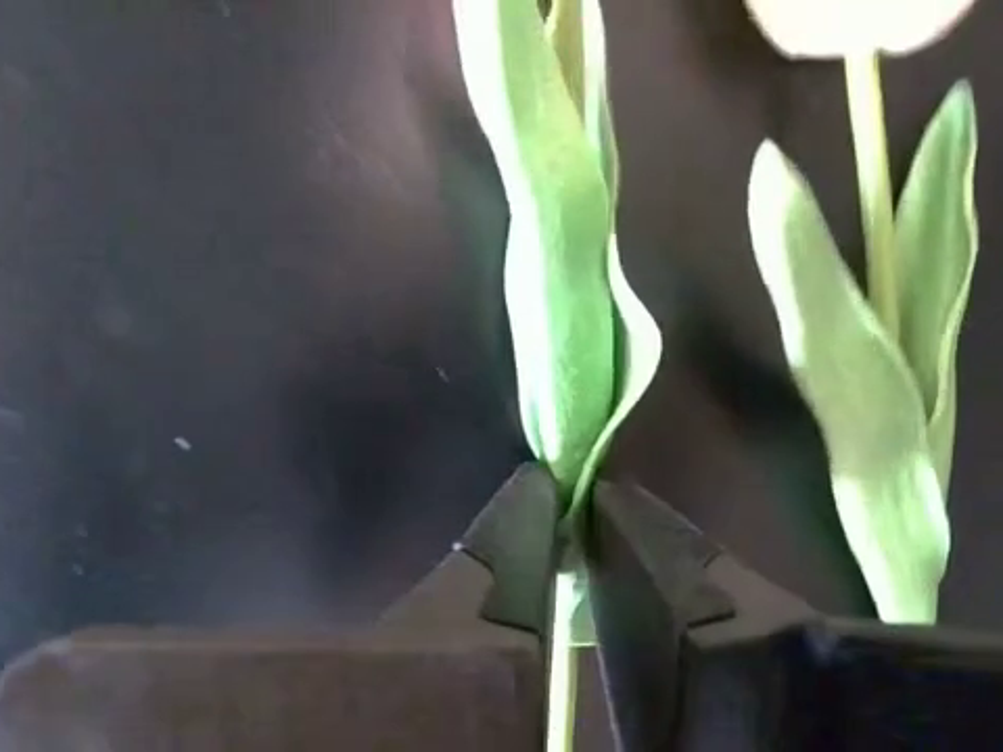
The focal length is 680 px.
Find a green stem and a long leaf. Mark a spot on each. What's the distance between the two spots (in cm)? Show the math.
Green stem: pixel (861, 63), depth ~ 11.7 cm
Long leaf: pixel (847, 364), depth ~ 11.4 cm
Gap across the image ~ 5.3 cm
Depth gap = 11.7 - 11.4 = 0.3 cm
Total distance = sqrt(gap across the image**2 + depth gap**2) = sqrt(5.3**2 + 0.3**2) = 5.3 cm
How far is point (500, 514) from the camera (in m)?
0.083
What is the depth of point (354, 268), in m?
0.106
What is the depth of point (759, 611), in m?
0.062
